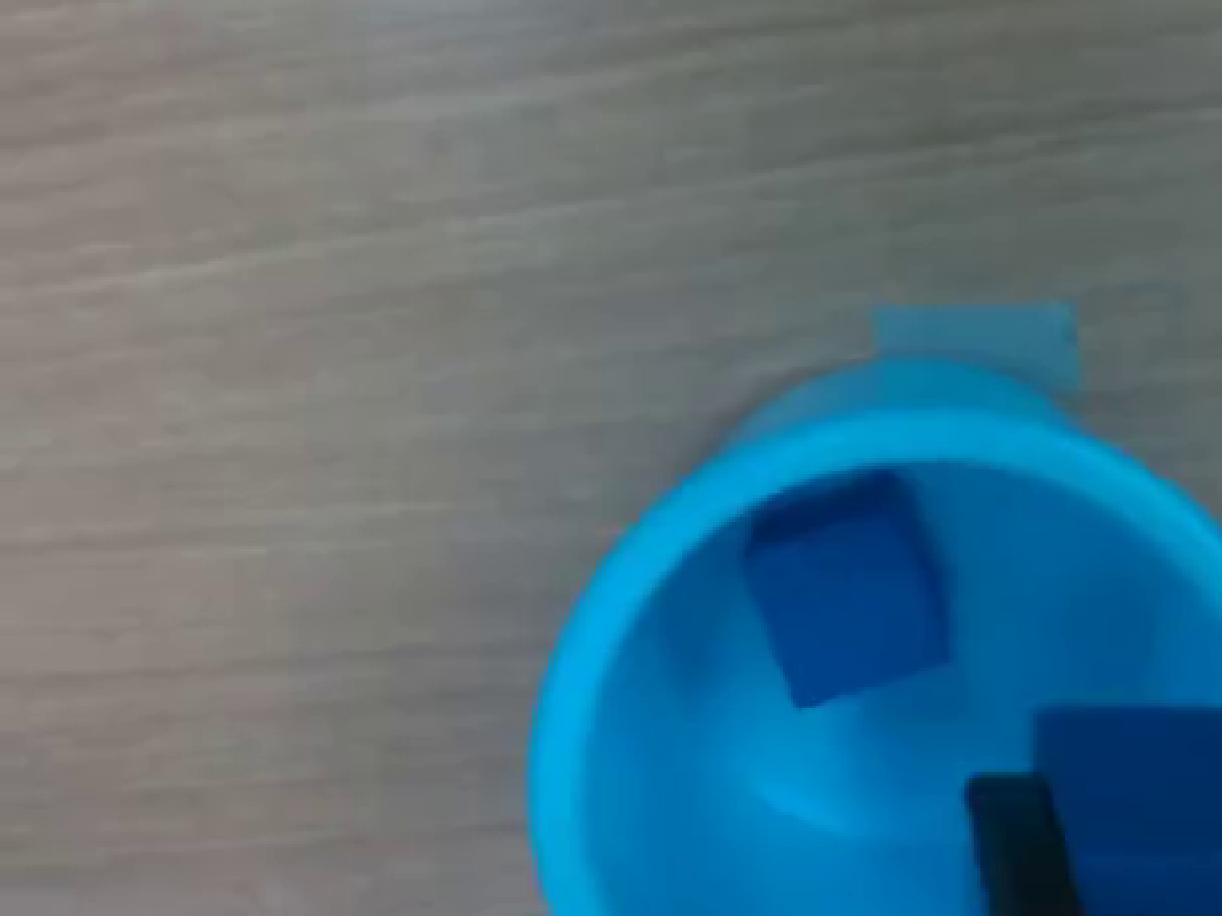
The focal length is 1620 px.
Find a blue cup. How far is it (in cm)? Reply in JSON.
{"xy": [712, 813], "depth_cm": 26.3}
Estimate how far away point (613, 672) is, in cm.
21.5
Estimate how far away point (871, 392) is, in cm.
22.4
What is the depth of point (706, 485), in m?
0.202
